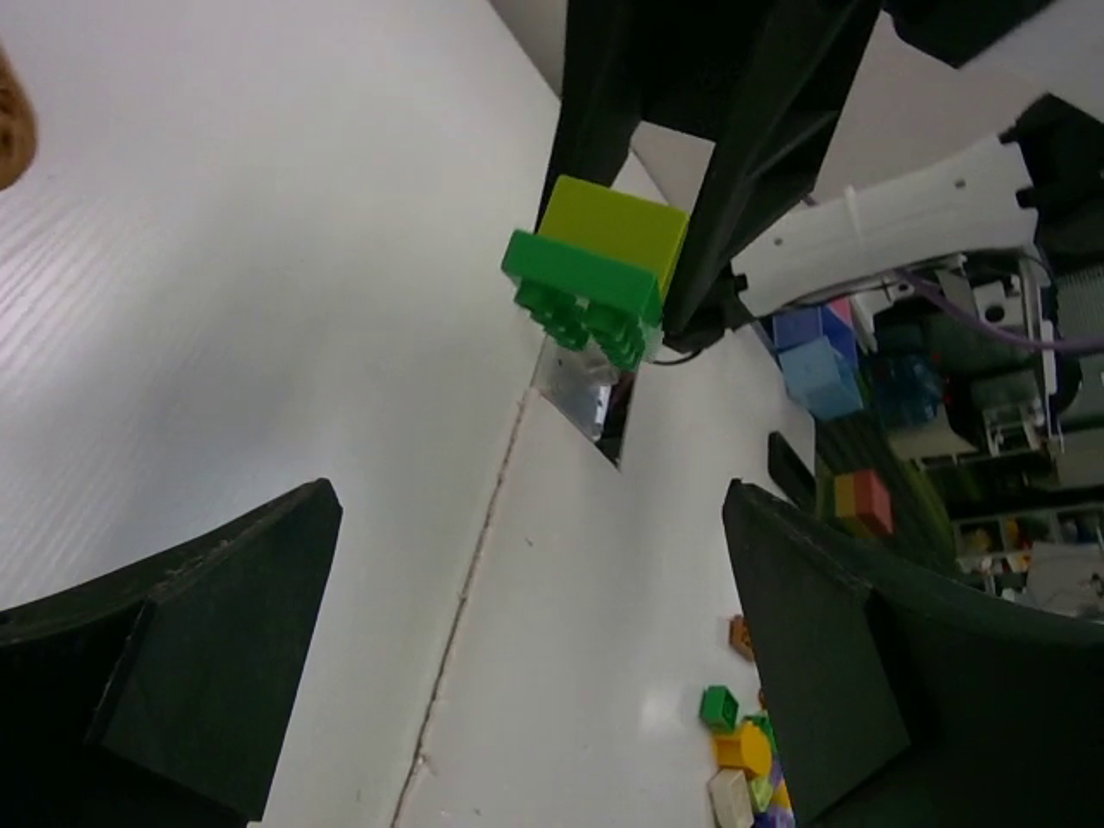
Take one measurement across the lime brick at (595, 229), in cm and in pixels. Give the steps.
True size ~ 3.1 cm
Endpoints: (546, 213), (676, 256)
Size in pixels = sqrt((676 - 546)**2 + (256 - 213)**2) = 137 px
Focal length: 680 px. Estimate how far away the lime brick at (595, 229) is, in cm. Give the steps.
Distance from the camera = focal length * true size / size in pixels = 680 * 3.1 / 137 = 15.4 cm
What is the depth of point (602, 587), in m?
0.563
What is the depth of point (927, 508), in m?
5.057
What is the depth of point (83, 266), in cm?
31.4
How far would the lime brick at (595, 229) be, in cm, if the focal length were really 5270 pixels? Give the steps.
Distance from the camera = focal length * true size / size in pixels = 5270 * 3.1 / 137 = 119.2 cm
